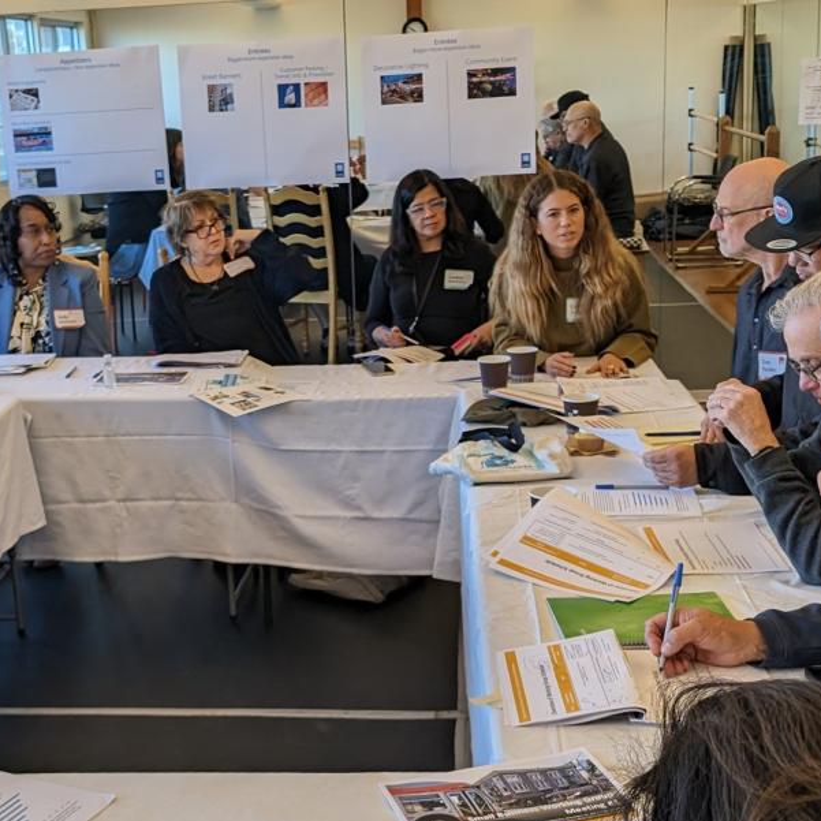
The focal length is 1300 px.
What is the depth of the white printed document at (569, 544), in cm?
224.8
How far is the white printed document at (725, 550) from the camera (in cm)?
227.1
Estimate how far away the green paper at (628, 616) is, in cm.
198.7
